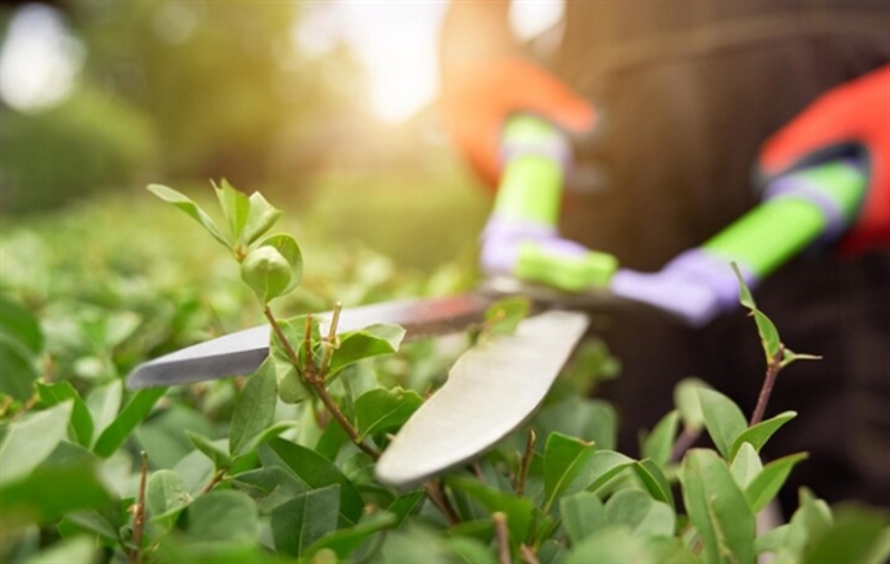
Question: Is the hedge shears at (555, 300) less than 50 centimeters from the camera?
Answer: No.

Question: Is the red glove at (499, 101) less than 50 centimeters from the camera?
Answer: No.

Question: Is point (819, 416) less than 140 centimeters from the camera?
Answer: Yes.

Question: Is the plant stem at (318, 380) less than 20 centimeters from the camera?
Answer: No.

